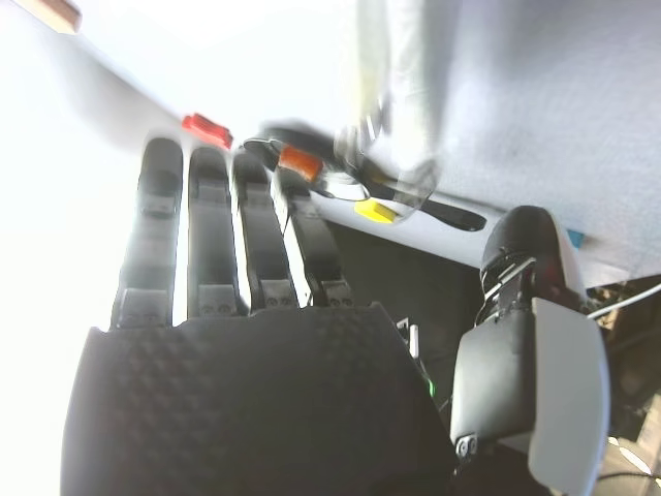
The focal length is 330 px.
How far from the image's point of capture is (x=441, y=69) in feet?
0.58

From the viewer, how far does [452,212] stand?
355 mm
